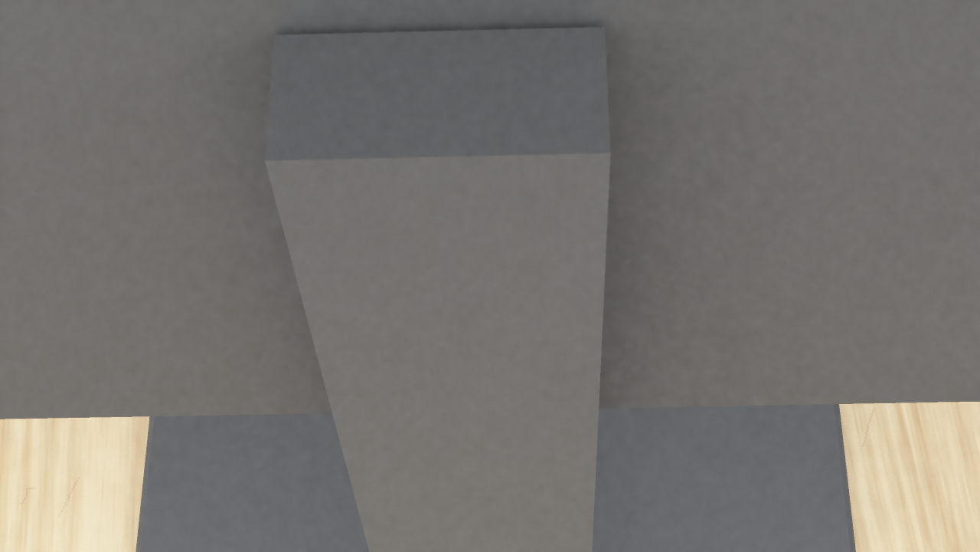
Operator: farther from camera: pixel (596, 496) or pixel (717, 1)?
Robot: pixel (596, 496)
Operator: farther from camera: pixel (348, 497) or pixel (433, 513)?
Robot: pixel (348, 497)
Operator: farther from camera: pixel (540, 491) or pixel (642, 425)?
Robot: pixel (642, 425)
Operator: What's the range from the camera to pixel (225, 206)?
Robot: around 339 millimeters
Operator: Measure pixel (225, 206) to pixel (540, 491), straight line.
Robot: around 106 millimeters
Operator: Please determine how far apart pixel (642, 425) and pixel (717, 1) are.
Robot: around 278 millimeters
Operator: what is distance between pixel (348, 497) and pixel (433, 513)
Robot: around 136 millimeters
